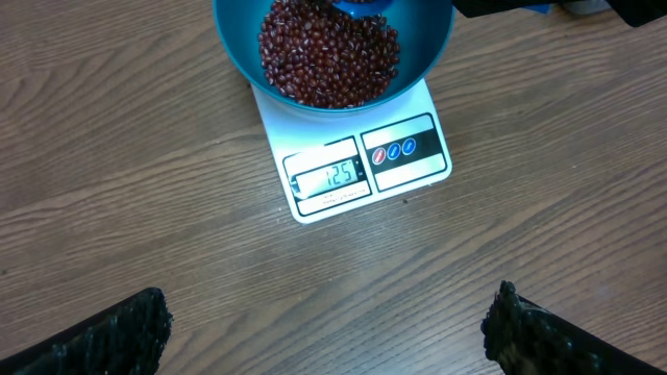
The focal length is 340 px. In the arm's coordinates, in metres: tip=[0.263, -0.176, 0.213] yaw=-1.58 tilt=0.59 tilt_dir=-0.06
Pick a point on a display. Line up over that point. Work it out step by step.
Display: at (335, 176)
Spot straight below the gripper: (325, 256)
Offset right in the picture ≈ 0.007 m
Offset up in the picture ≈ 0.071 m
Picture right, in the arm's axes = (cos(yaw), sin(yaw)) = (cos(-1.58), sin(-1.58)) = (-0.009, -1.000)
Picture up, in the arm's axes = (-sin(yaw), cos(yaw)) = (1.000, -0.009)
Move = offset right * picture right + offset up * picture up = 0.007 * (-0.009, -1.000) + 0.071 * (1.000, -0.009) = (0.071, -0.008) m
Target = tip + move = (0.263, -0.176) + (0.071, -0.008) = (0.334, -0.184) m
Length of the move = sqrt(0.071^2 + (-0.008)^2) = 0.071 m
Lined up already (within 0.02 m)? 0.071 >= 0.02, so no
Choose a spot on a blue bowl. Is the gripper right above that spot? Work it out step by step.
Blue bowl: at (420, 17)
Spot straight below the gripper: (325, 256)
Offset right in the picture ≈ 0.075 m
Offset up in the picture ≈ 0.198 m
Picture right, in the arm's axes = (cos(yaw), sin(yaw)) = (cos(-1.58), sin(-1.58)) = (-0.009, -1.000)
Picture up, in the arm's axes = (-sin(yaw), cos(yaw)) = (1.000, -0.009)
Move = offset right * picture right + offset up * picture up = 0.075 * (-0.009, -1.000) + 0.198 * (1.000, -0.009) = (0.197, -0.077) m
Target = tip + move = (0.263, -0.176) + (0.197, -0.077) = (0.460, -0.253) m
Length of the move = sqrt(0.197^2 + (-0.077)^2) = 0.212 m
Lined up (within 0.02 m)? 0.212 >= 0.02, so no
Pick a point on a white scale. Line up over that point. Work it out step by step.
White scale: at (355, 157)
Spot straight below the gripper: (325, 256)
Offset right in the picture ≈ 0.026 m
Offset up in the picture ≈ 0.088 m
Picture right, in the arm's axes = (cos(yaw), sin(yaw)) = (cos(-1.58), sin(-1.58)) = (-0.009, -1.000)
Picture up, in the arm's axes = (-sin(yaw), cos(yaw)) = (1.000, -0.009)
Move = offset right * picture right + offset up * picture up = 0.026 * (-0.009, -1.000) + 0.088 * (1.000, -0.009) = (0.088, -0.027) m
Target = tip + move = (0.263, -0.176) + (0.088, -0.027) = (0.351, -0.203) m
Length of the move = sqrt(0.088^2 + (-0.027)^2) = 0.092 m
Lined up already (within 0.02 m)? 0.092 >= 0.02, so no
